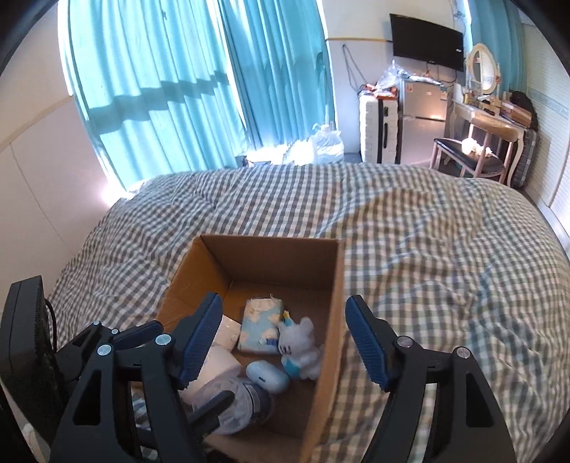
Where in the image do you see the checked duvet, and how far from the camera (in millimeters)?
(428,249), 296 mm
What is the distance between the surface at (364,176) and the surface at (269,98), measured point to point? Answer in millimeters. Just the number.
1907
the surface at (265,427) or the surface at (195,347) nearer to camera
surface at (195,347)
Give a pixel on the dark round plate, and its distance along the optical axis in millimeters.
not in frame
